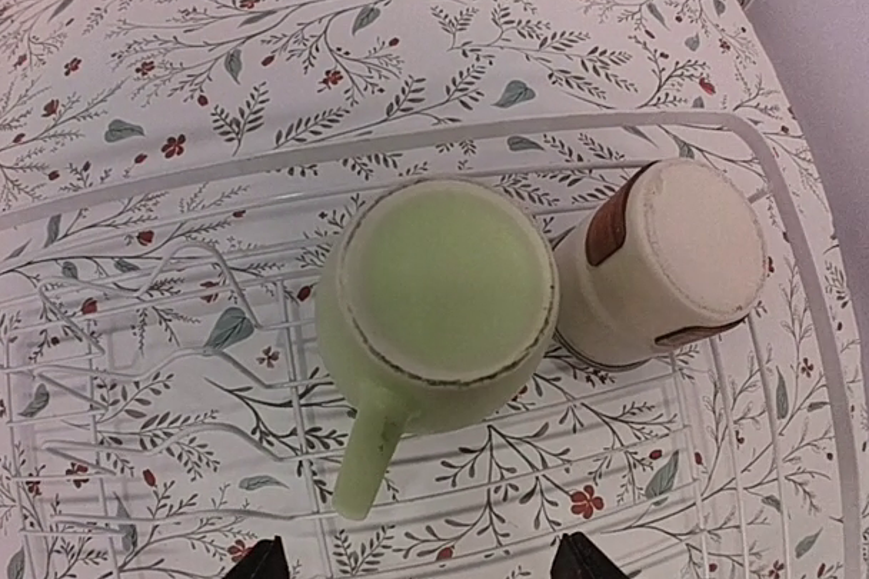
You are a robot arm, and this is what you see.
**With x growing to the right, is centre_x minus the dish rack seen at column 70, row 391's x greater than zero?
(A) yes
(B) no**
(A)

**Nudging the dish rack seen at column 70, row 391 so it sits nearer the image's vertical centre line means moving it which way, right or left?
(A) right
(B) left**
(A)

